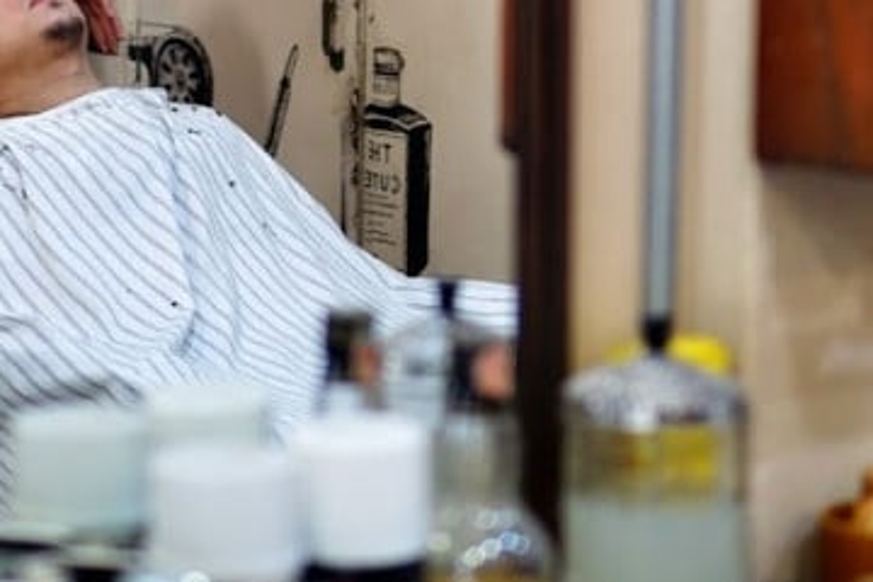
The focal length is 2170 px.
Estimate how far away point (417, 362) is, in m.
1.38
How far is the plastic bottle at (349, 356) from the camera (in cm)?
138.3
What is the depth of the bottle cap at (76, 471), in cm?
127.6
